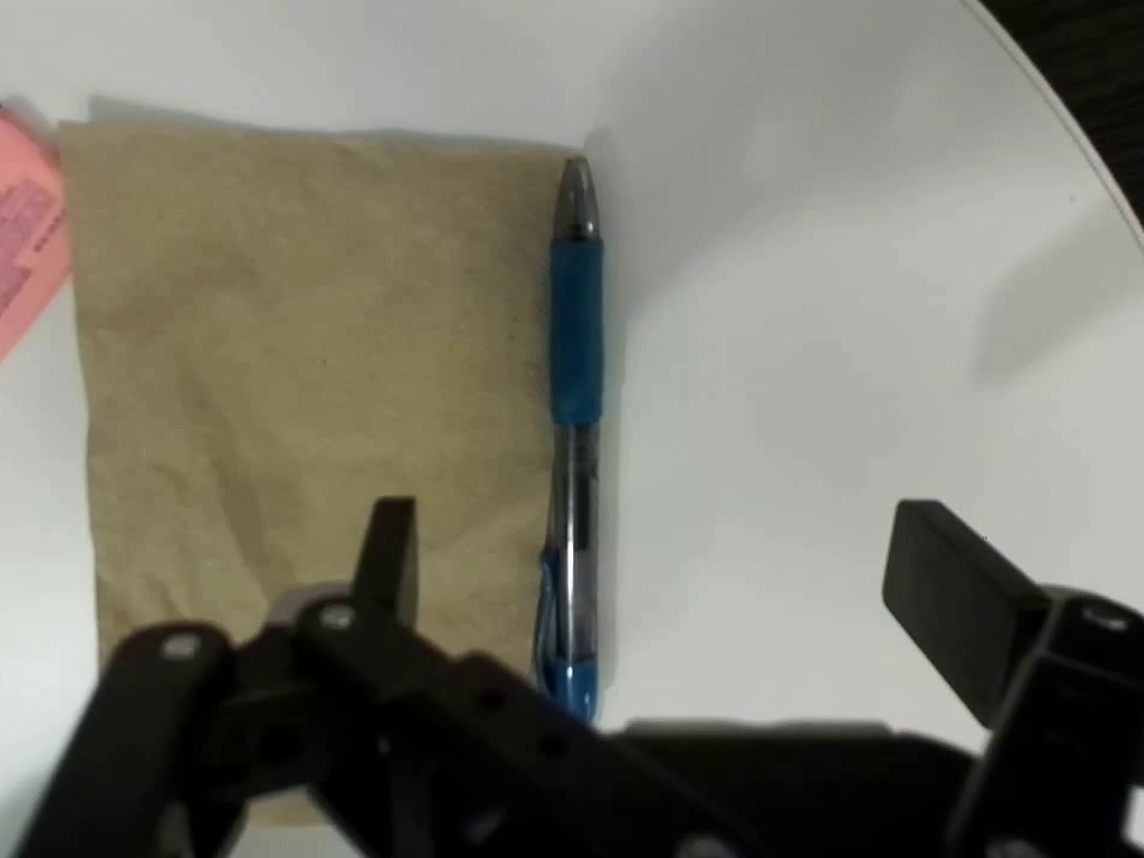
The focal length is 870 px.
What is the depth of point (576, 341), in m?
0.18
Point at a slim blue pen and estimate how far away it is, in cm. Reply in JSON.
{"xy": [566, 594], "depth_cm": 19.4}
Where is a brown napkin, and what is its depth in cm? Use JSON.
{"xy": [312, 287], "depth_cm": 18.0}
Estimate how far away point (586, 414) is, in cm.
18.4
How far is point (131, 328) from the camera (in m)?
0.18
